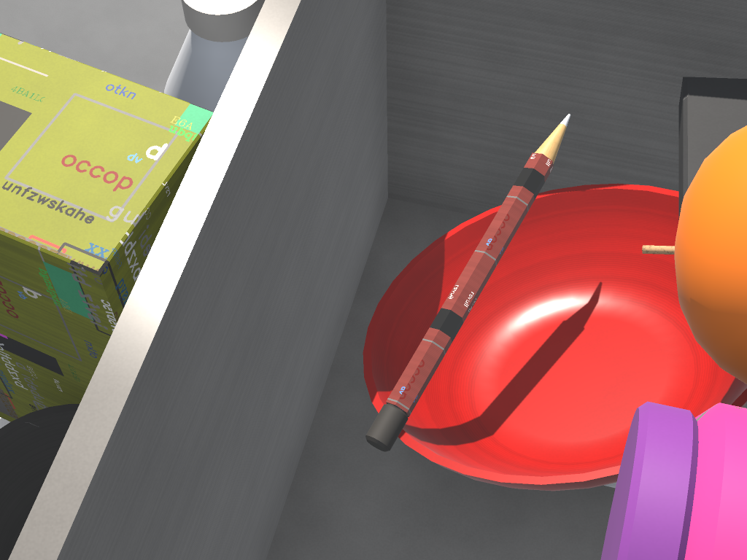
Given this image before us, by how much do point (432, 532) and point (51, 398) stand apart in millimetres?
163

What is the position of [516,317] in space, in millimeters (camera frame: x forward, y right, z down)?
(457, 54, 14)

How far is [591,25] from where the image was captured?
46.4 centimetres

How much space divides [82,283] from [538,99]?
0.725 ft

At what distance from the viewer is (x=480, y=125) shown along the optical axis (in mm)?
529

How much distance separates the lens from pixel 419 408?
418 millimetres

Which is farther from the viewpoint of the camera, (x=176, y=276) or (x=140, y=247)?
(x=140, y=247)

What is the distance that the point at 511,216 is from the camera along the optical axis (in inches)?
16.15

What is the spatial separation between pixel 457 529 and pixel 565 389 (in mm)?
102

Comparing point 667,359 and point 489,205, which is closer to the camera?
point 667,359

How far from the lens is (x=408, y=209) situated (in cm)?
58.7

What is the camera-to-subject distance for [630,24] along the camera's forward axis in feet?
1.504

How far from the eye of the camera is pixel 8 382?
48.6cm

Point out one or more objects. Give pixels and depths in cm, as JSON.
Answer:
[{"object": "bowl", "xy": [548, 341], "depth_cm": 44.4}]

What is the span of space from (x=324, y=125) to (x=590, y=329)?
122 mm

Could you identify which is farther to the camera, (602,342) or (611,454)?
(602,342)

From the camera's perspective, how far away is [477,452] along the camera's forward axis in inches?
15.93

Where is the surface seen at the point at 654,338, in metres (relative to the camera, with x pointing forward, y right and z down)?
(0.430, 0.100, 0.021)
